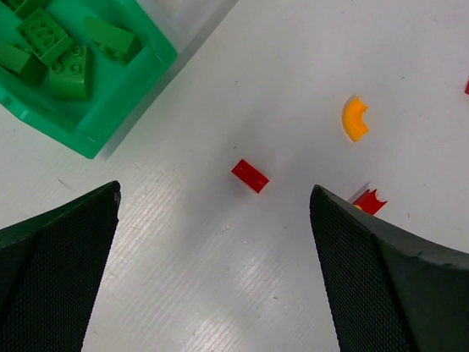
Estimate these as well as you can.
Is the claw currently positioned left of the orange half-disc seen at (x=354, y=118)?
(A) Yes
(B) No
(A) Yes
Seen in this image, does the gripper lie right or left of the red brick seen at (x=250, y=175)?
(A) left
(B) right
(A) left
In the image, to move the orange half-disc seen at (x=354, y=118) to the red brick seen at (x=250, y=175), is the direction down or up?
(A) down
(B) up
(A) down
